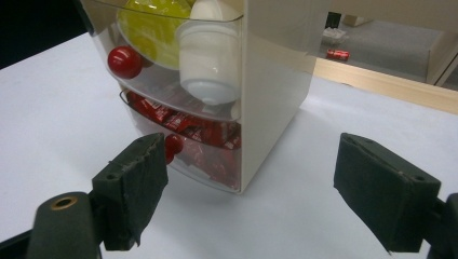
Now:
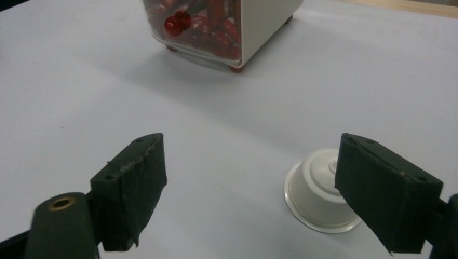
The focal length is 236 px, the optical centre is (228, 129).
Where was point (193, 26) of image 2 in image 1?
[187, 149]
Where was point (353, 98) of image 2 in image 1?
[369, 237]
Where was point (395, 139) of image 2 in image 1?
out of view
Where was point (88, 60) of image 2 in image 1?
[68, 157]
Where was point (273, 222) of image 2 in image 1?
out of view
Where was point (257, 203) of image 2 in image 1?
out of view
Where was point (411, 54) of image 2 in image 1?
[427, 169]
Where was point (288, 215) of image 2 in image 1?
out of view
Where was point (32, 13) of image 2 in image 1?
[17, 81]
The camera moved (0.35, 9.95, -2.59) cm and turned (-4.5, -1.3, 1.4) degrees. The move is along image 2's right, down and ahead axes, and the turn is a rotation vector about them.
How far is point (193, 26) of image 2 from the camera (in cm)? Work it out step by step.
Same point in image 1: (187, 149)
Lens distortion: small
With the camera's turn undone = (187, 149) rotated by (4.5, 1.3, -1.4) degrees = (193, 131)
Parallax in y = 131 - 26 = 105 px
Pixels from centre = 131 - 129 = 2 px
Depth = (focal length * move down - pixels from centre * move ahead) / parallax = (236 * 9.95 - 2 * (-2.59)) / 105 = (2348.2 - (-5.18)) / 105 = 2353.38 / 105 = 22.4 cm
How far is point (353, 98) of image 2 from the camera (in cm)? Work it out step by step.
Same point in image 1: (369, 237)
Lens distortion: small
With the camera's turn undone = (369, 237) rotated by (4.5, 1.3, -1.4) degrees = (374, 213)
Parallax in y = 213 - 98 = 115 px
Pixels from centre = 213 - 129 = 84 px
Depth = (focal length * move down - pixels from centre * move ahead) / parallax = (236 * 9.95 - 84 * (-2.59)) / 115 = (2348.2 - (-217.56)) / 115 = 2565.76 / 115 = 22.3 cm
